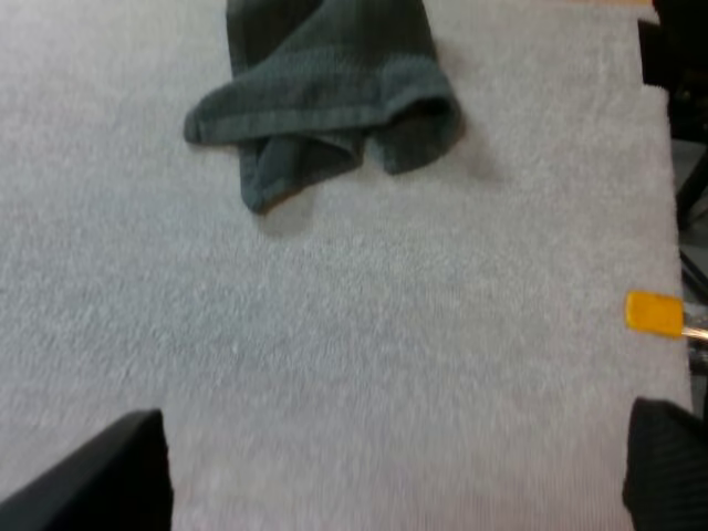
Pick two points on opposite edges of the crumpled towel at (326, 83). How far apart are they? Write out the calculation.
True span ≈ 19.7 cm
Edges: (185, 123), (436, 52)
Apparent span = √((436 - 185)² + (123 - 52)²) = 261 px
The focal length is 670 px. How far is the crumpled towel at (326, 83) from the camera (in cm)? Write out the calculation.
Depth = focal length × true span / apparent span = 670 × 19.7 / 261 = 50.6 cm
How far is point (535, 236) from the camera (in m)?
0.460
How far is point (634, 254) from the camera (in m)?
0.454
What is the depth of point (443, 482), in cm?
38.2
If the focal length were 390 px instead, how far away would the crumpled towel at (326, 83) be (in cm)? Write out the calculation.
Depth = focal length × true span / apparent span = 390 × 19.7 / 261 = 29.4 cm
